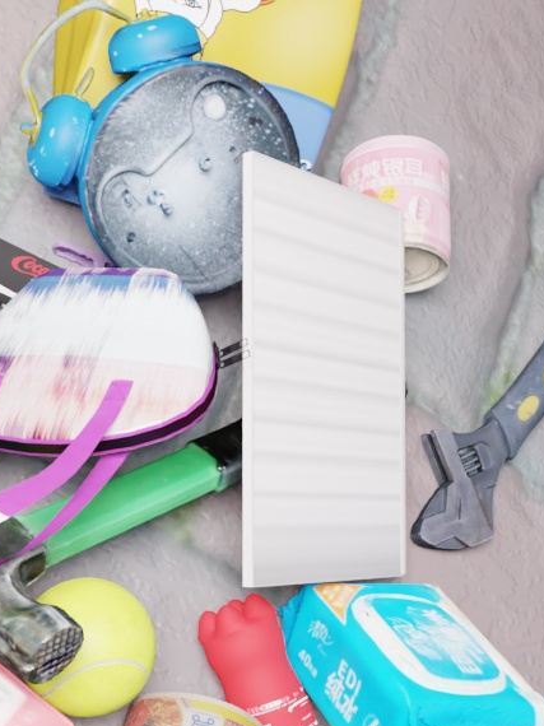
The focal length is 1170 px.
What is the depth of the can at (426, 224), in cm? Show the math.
Opposite edges: (364, 141), (445, 278)
Actual span ≈ 9.8 cm
Span in the image = √((445 - 364)² + (278 - 141)²) = 159 px
Distance = focal length × actual span / span in the image = 1170 × 9.8 / 159 = 72.1 cm
